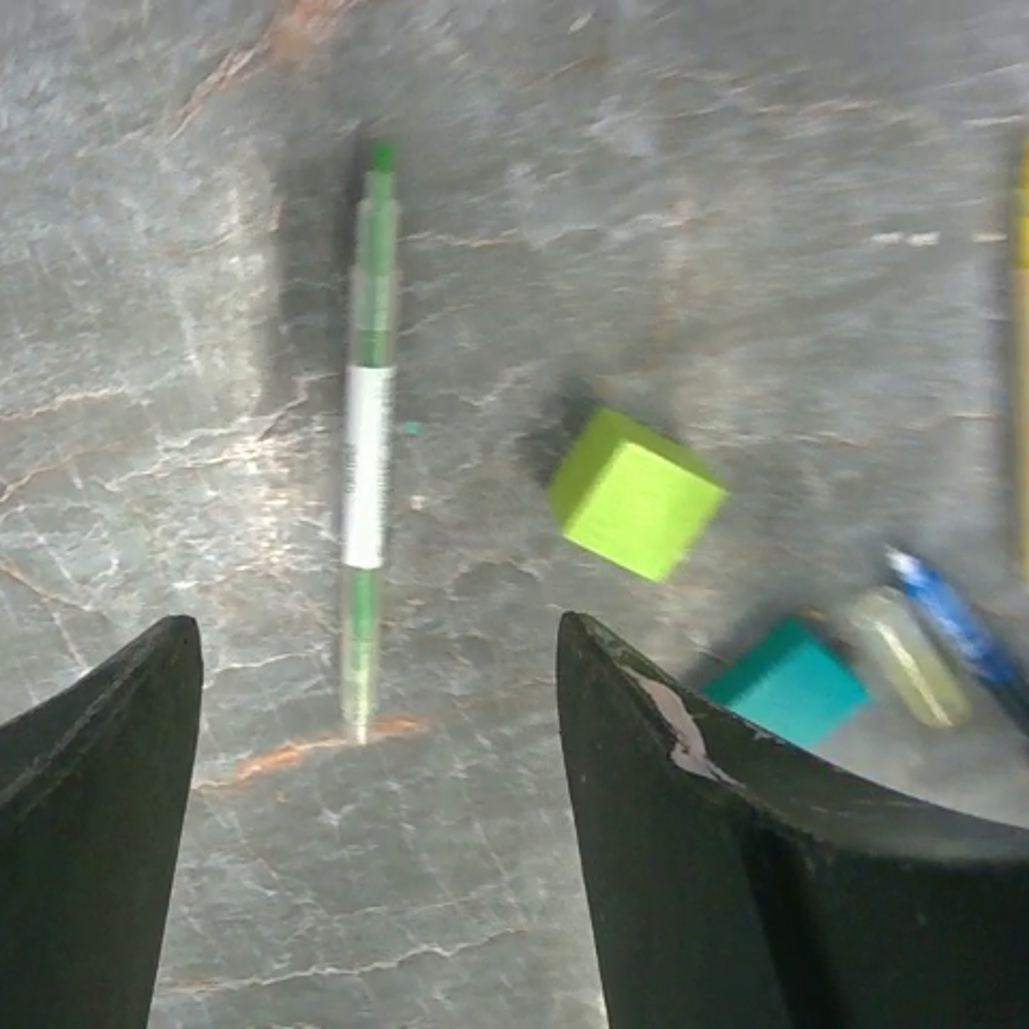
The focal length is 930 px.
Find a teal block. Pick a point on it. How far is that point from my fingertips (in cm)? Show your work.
Where the fingertips would meet: at (375, 633), depth ≈ 14.9 cm
Teal block: at (785, 687), depth ≈ 22.4 cm
Ahead = object depth − fingertip depth = 22.4 − 14.9 = 7.5 cm
Right of the fingertips ≈ 9.8 cm
Down from the fingertips ≈ 2.3 cm
Straight-line distance = √(ahead² + right² + down²) = √(7.5² + 9.8² + 2.3²) = 12.6 cm
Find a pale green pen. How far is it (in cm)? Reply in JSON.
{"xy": [376, 219], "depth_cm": 19.3}
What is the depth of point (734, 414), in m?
0.210
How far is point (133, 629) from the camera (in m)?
0.237
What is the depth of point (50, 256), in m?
0.199
